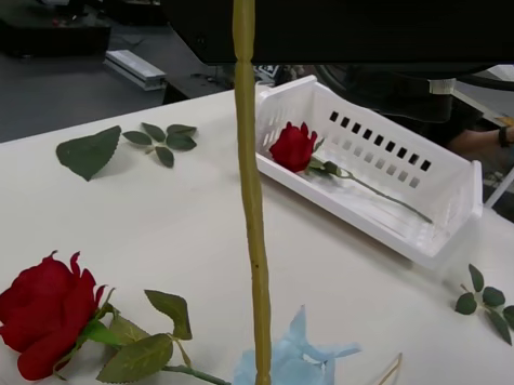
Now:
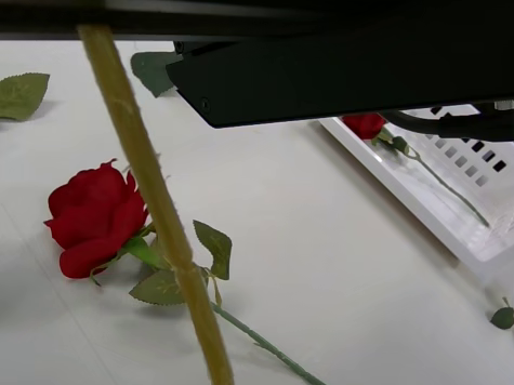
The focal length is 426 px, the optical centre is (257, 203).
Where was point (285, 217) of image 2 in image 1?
[238, 264]
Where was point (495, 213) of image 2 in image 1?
[433, 209]
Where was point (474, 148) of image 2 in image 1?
[399, 155]
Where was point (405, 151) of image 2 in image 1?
[337, 174]
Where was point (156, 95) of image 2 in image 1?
[88, 179]
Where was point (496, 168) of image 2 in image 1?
[423, 168]
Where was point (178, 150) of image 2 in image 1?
[119, 226]
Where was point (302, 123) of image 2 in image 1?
[236, 171]
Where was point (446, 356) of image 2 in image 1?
[422, 355]
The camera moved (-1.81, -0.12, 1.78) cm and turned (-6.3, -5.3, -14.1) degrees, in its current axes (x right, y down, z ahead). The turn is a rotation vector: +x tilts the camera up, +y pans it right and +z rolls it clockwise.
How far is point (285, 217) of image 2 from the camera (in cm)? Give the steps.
In image 1: (238, 264)
Lens distortion: small
Without the rotation = (238, 264) rotated by (6.3, 5.3, 14.1) degrees = (269, 216)
Parallax in x = 269 - 285 = -16 px
Pixels from centre = 269 - 257 = 12 px
Depth = (focal length * move right - pixels from centre * move ahead) / parallax = (426 * (-1.81) - 12 * 1.78) / (-16) = (-771.06 - 21.36) / (-16) = -792.42 / (-16) = 49.5 cm
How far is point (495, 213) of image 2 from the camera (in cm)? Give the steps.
In image 1: (433, 209)
Lens distortion: small
Without the rotation = (433, 209) rotated by (6.3, 5.3, 14.1) degrees = (479, 211)
Parallax in x = 479 - 495 = -16 px
Pixels from centre = 479 - 257 = 222 px
Depth = (focal length * move right - pixels from centre * move ahead) / parallax = (426 * (-1.81) - 222 * 1.78) / (-16) = (-771.06 - 395.16) / (-16) = -1166.22 / (-16) = 72.9 cm
